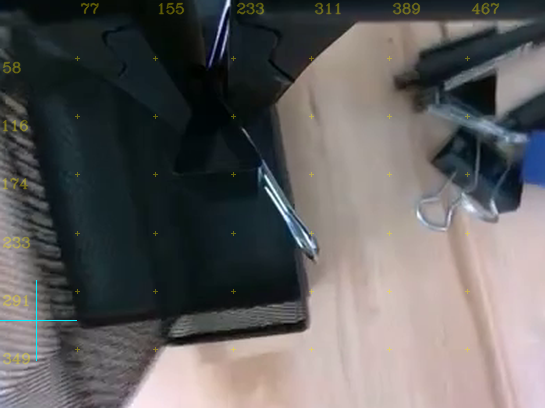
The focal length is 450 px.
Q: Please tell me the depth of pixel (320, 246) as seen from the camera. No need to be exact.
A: 19 cm
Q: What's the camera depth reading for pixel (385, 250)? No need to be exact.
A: 19 cm
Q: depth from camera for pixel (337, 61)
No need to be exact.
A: 18 cm
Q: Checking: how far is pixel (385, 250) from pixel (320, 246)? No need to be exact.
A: 3 cm
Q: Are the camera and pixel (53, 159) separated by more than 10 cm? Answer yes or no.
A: yes
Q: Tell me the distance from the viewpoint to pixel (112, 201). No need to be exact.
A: 18 cm
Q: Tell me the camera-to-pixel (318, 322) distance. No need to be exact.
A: 19 cm
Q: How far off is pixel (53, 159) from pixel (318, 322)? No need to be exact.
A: 13 cm
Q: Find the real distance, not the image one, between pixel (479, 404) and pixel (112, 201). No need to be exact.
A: 17 cm
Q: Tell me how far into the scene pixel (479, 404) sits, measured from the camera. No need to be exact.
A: 19 cm
